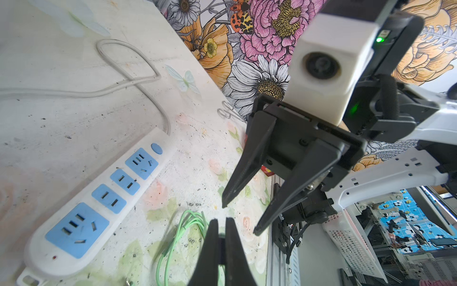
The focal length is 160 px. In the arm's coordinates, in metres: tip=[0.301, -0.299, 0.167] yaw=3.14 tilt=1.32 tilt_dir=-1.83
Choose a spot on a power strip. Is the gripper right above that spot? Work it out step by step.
Power strip: pixel (67, 241)
Spot straight below the gripper: (120, 260)
Gap right in the image ≈ -0.055 m
Gap up in the image ≈ 0.007 m
Image right, in the arm's axes = (cos(yaw), sin(yaw)) = (cos(3.14), sin(3.14)) = (-1.000, 0.002)
Image up, in the arm's axes = (-sin(yaw), cos(yaw)) = (-0.002, -1.000)
Move = gap right × image right + gap up × image up = -0.055 × (-1.000, 0.002) + 0.007 × (-0.002, -1.000) = (0.055, -0.007) m
Target = tip + move = (0.301, -0.299) + (0.055, -0.007) = (0.356, -0.306) m
Distance to move = √(0.055² + (-0.007)²) = 0.055 m
Lined up (within 0.02 m)? 0.055 ≥ 0.02, so no
